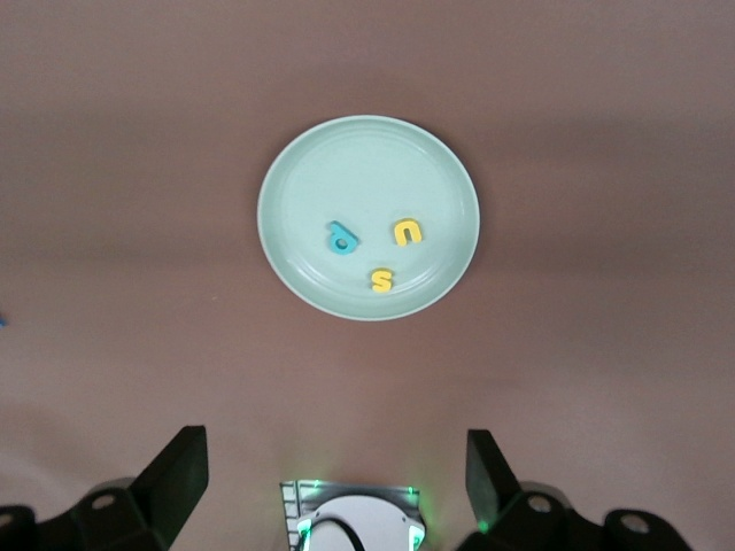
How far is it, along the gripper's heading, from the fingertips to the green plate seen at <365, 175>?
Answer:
0.249 metres.
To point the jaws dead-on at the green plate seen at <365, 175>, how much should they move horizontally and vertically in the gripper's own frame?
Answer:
Right: 0.009 metres, up: 0.123 metres.
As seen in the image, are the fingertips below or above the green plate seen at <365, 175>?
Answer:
Below.
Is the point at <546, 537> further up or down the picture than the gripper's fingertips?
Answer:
Down.
